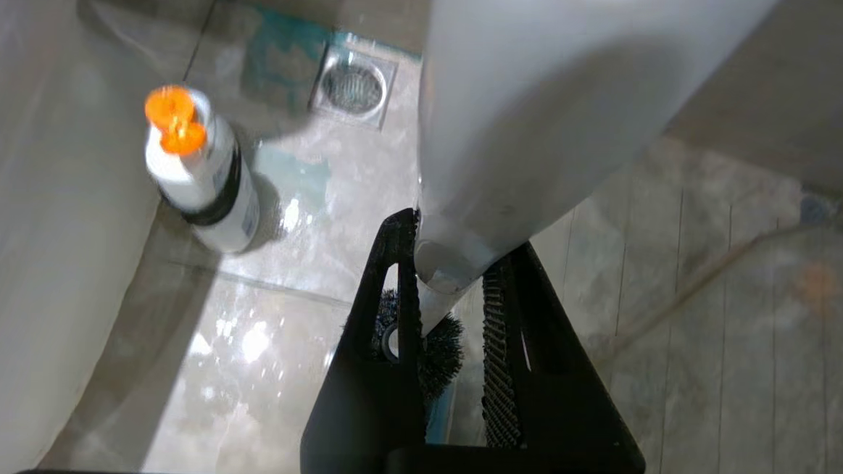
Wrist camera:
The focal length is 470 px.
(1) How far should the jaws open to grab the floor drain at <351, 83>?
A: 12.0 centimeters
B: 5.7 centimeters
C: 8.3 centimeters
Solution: C: 8.3 centimeters
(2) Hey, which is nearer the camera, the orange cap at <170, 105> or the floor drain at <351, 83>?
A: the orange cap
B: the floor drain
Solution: A: the orange cap
